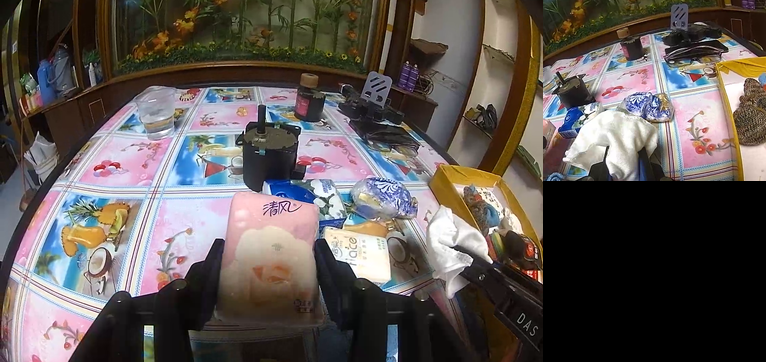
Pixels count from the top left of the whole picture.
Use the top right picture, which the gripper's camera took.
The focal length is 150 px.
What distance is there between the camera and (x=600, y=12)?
1.207 meters

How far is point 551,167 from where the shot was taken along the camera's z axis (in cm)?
17.4

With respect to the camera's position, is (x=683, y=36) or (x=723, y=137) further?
(x=683, y=36)

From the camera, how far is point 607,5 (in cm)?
118.3

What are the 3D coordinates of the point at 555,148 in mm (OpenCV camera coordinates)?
(-165, 95, 207)

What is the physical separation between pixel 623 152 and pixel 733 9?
1481mm

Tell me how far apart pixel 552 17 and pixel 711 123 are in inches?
63.00

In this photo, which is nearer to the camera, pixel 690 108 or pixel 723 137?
pixel 723 137

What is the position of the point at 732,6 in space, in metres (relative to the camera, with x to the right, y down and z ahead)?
(0.807, -0.834, 1.214)

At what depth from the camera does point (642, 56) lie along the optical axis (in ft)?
1.433

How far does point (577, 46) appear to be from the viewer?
4.069 ft

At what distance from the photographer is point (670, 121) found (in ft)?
0.697

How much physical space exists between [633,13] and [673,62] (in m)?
1.092

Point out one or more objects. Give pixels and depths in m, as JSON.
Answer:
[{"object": "white cloth", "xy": [621, 135], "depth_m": 0.113}, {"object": "blue tissue pack", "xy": [571, 123], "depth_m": 0.216}, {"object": "blue patterned packet", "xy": [646, 105], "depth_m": 0.213}, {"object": "yellow box", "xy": [735, 138], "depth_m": 0.122}]

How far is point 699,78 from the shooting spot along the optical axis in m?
0.287

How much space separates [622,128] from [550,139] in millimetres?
127

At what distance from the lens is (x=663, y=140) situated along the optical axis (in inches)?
7.39
